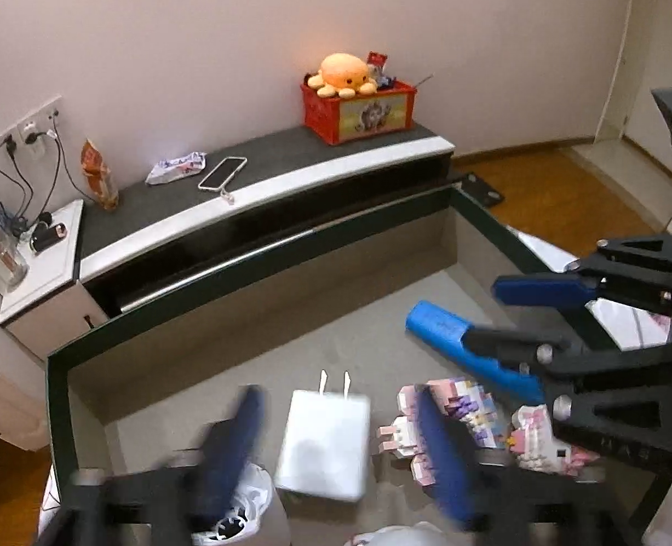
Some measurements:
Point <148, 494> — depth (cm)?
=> around 5.6 cm
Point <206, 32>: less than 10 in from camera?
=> nope
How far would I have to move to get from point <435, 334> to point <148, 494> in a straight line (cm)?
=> around 16.8 cm
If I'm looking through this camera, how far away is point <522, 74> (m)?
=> around 1.400 m
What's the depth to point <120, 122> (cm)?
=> around 78.8 cm
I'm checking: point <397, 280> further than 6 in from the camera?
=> yep
